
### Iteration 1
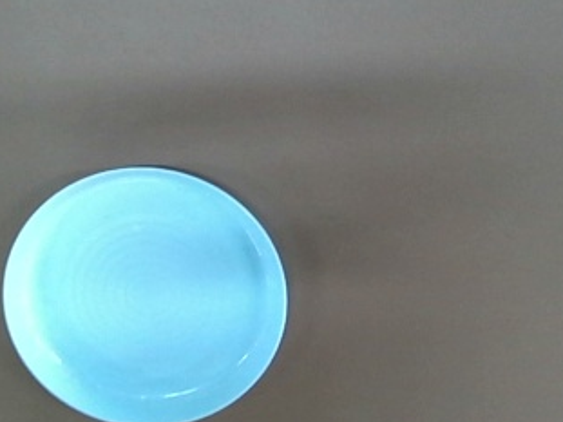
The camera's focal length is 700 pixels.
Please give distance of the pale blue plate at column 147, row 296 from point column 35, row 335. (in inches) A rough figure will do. Around 3 inches, point to point.
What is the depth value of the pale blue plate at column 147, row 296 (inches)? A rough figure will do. 19 inches, roughly.
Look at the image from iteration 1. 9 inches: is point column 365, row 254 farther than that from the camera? yep

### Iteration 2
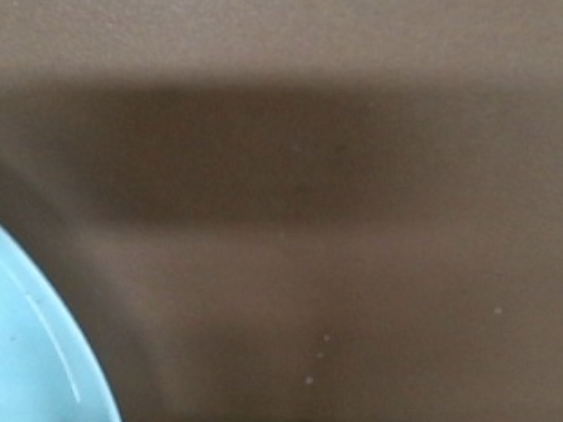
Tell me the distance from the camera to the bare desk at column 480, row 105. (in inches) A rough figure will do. The depth is 6 inches.

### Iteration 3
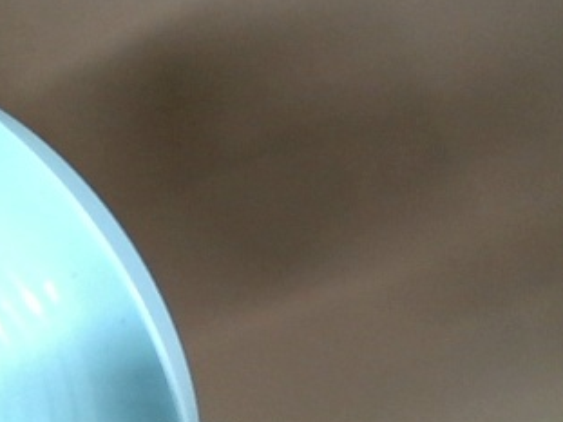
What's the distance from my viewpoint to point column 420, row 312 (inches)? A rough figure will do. I'd say 20 inches.
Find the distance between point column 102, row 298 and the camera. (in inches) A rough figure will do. 6 inches, roughly.
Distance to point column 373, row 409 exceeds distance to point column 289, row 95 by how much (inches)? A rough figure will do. By about 4 inches.

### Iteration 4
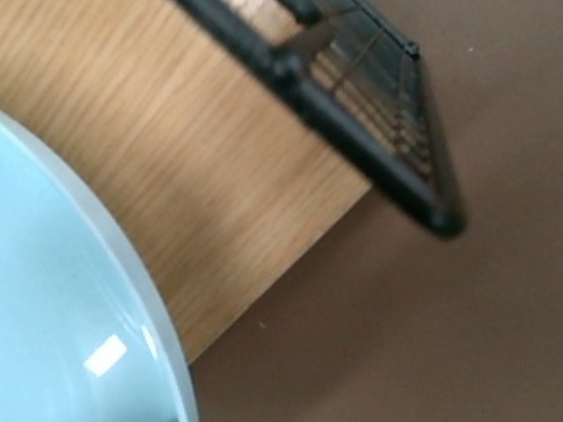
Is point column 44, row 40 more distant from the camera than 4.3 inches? yep
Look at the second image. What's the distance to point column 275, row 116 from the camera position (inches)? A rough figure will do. 6 inches.
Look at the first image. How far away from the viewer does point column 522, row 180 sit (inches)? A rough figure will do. The camera is 18 inches from point column 522, row 180.
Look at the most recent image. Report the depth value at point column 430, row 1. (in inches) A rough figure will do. Close to 12 inches.
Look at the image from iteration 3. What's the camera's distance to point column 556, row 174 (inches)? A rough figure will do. It's roughly 18 inches from the lens.
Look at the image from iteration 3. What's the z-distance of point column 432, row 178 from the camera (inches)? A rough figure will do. 19 inches from the camera.
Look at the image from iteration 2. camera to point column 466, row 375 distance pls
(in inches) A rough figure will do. 6 inches or so.
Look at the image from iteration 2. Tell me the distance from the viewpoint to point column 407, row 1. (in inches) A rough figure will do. The depth is 5 inches.
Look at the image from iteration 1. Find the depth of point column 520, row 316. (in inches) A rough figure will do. The camera is 20 inches from point column 520, row 316.
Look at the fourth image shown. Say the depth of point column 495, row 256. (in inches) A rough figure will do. Maybe 13 inches.
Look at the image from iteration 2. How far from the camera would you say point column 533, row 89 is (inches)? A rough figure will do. Estimated at 6 inches.
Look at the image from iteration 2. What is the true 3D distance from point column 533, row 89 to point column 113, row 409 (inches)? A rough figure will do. 4 inches
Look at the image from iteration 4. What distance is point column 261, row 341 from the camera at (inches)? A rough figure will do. Estimated at 15 inches.
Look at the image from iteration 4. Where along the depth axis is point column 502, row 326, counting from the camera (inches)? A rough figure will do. Close to 14 inches.
